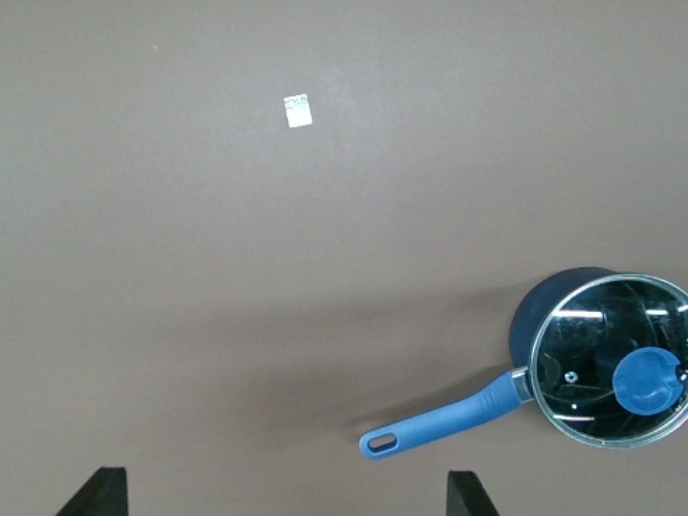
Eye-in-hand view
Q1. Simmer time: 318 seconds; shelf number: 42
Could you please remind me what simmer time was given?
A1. 318 seconds

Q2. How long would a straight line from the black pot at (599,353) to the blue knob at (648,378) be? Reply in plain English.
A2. ~5.1 centimetres

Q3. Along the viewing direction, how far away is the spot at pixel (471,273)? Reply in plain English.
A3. Roughly 58.5 centimetres from the viewpoint.

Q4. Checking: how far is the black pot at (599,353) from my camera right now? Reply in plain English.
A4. Its depth is about 51.3 centimetres.

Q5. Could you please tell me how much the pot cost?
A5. Sorry, the photo can't show that.

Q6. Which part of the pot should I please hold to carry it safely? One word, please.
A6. Handle

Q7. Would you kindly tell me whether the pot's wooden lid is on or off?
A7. It's on, but it's glass, not wood.

